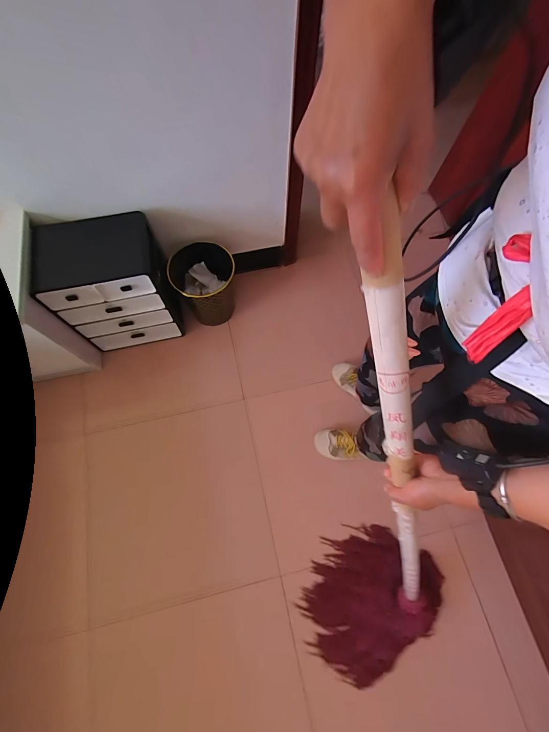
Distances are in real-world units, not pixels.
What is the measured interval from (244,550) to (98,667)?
77.9 centimetres

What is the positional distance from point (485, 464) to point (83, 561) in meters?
1.43

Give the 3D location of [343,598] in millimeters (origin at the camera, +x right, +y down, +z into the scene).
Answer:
(215, 725, 973)

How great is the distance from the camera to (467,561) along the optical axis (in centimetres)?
110.2

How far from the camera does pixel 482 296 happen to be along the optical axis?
1.055ft

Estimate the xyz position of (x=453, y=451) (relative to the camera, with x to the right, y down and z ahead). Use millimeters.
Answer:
(212, 101, 370)

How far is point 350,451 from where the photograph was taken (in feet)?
3.56

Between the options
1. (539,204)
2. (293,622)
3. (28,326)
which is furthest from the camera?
(293,622)

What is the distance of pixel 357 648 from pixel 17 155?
1589mm

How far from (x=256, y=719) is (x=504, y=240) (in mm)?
1827

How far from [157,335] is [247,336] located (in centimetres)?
36.4

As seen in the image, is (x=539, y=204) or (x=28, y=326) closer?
(x=539, y=204)

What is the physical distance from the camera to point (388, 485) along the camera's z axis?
0.50m

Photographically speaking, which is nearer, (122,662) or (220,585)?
(220,585)

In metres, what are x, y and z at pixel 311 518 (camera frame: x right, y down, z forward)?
(0.130, 0.533, 1.090)

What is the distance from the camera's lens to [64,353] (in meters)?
1.01

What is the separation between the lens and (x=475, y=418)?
0.43 metres

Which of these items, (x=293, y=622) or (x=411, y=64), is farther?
(x=293, y=622)

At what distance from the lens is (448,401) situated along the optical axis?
43.7cm

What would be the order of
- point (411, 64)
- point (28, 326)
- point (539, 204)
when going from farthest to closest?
point (28, 326), point (539, 204), point (411, 64)

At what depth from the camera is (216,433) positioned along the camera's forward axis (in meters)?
1.20

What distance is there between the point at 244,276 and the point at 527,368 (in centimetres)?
119.5

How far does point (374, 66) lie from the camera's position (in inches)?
6.49
